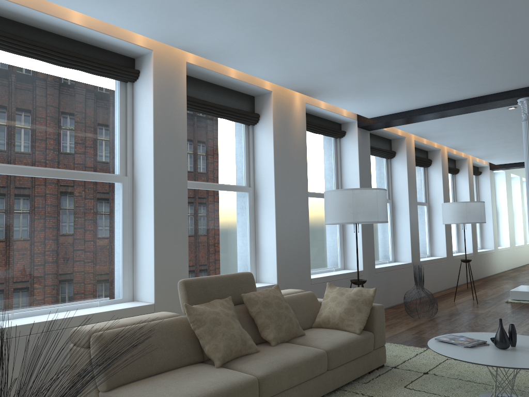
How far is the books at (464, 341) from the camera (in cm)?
351.4
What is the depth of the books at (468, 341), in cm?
351.9
